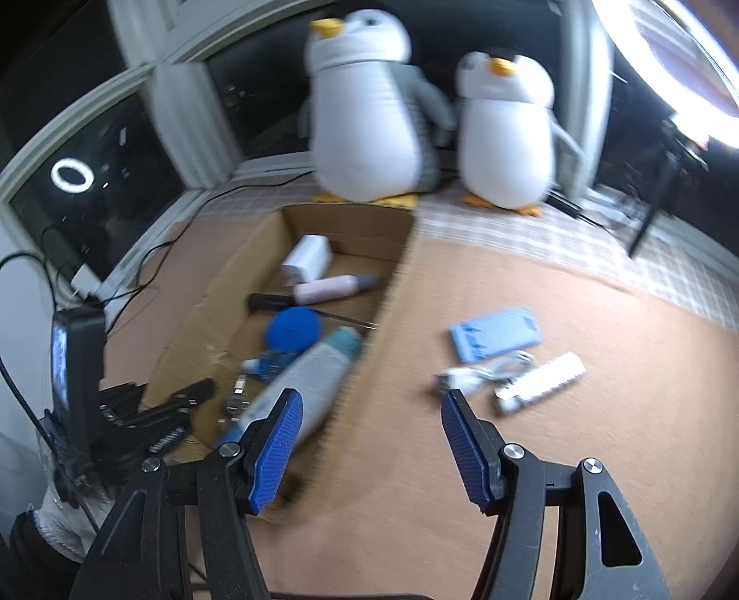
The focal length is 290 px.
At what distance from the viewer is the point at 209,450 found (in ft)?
0.675

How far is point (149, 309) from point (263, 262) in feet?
0.773

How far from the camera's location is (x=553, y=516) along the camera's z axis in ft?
0.454

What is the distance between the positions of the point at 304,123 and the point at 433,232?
0.254 m

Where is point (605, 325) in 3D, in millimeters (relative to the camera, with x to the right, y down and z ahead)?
(230, 5, 210)

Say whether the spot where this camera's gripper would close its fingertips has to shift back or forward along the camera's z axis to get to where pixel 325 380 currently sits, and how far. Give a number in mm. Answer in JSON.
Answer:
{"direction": "forward", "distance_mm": 69}

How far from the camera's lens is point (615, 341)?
0.199 m

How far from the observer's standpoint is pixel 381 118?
267mm

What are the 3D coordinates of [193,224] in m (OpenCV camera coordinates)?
(-0.350, -0.190, 0.459)

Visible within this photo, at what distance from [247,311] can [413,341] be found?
0.574 feet

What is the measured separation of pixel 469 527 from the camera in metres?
0.151

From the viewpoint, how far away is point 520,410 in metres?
0.191

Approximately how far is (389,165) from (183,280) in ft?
1.095

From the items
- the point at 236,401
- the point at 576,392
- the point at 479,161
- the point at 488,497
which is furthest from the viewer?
the point at 479,161

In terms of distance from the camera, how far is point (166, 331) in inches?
12.11

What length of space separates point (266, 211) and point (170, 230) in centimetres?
25.6

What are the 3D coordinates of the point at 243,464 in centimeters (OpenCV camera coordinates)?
(-3.7, 4.2, 7.0)

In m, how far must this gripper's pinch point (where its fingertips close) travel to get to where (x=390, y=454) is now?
0.089

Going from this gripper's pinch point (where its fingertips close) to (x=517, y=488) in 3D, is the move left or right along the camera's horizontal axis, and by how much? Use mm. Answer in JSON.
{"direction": "right", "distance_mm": 37}

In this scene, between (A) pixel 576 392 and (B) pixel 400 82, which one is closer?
(A) pixel 576 392

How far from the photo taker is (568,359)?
19.3 centimetres

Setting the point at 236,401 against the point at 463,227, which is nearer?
the point at 236,401

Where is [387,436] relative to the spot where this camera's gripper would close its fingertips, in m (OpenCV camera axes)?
(0.011, 0.050, 0.071)

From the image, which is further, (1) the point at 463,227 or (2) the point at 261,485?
(1) the point at 463,227

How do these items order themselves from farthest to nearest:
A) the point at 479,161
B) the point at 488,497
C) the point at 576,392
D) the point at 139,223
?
the point at 139,223, the point at 479,161, the point at 576,392, the point at 488,497

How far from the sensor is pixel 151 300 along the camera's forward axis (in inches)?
13.94

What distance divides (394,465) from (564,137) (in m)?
0.383
